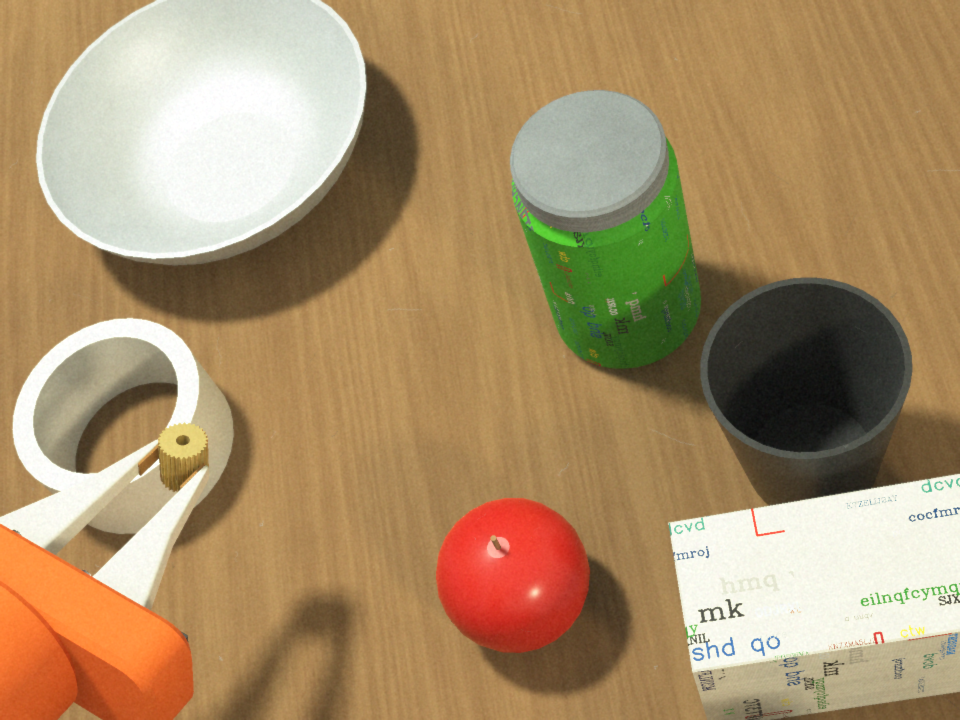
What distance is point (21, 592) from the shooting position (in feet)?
1.875

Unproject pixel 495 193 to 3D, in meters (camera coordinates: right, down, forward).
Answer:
(0.008, -0.089, 0.830)

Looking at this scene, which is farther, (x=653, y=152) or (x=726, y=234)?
(x=726, y=234)

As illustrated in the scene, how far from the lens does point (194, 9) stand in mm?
888

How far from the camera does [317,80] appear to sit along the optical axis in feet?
2.870

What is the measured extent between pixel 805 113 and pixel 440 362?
233 millimetres

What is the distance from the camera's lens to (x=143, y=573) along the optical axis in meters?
0.606

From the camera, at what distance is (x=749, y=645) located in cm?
59.8

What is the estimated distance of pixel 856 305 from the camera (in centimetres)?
65.5

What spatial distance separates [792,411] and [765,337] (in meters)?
0.058

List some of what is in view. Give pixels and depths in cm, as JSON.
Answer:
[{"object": "gear", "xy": [181, 453], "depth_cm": 64.5}, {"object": "jar", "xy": [607, 227], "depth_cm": 65.5}]

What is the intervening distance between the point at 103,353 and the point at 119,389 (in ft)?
0.111

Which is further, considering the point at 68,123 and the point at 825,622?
the point at 68,123

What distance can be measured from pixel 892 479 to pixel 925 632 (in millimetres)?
126

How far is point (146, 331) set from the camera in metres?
0.774

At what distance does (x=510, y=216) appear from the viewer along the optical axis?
2.690 ft

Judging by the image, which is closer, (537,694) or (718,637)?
(718,637)

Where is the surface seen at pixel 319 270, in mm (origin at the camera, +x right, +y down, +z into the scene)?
(-86, -48, 830)
